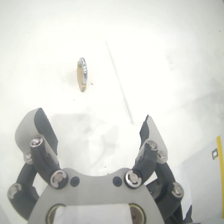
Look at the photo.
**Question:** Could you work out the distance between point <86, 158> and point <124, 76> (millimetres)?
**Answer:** Around 188 mm

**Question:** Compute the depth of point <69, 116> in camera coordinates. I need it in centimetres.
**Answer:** Around 18.3 cm

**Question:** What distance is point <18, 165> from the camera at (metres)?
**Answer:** Around 0.147 m

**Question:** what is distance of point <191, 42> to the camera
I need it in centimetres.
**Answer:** Around 31.2 cm

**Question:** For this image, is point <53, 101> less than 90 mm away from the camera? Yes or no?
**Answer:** No

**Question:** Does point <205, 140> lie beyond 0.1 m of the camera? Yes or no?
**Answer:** Yes

